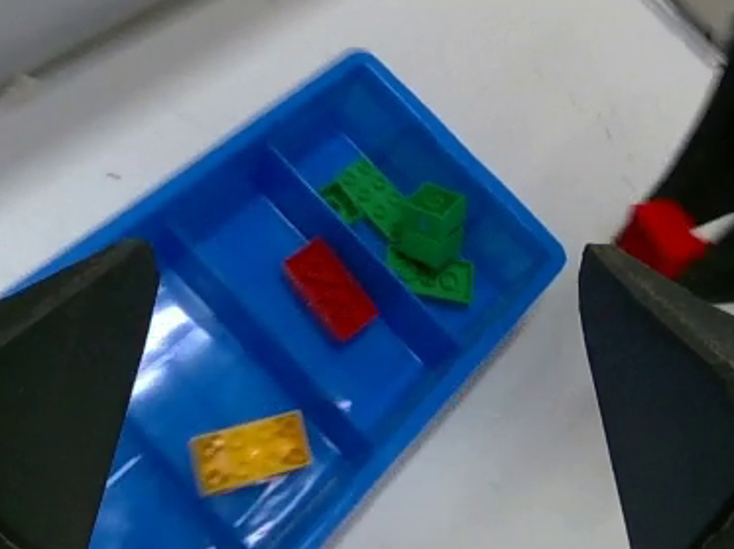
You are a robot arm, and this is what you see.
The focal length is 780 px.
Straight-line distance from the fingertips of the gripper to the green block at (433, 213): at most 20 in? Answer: yes
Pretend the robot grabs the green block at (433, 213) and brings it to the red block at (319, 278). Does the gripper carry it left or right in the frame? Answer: left
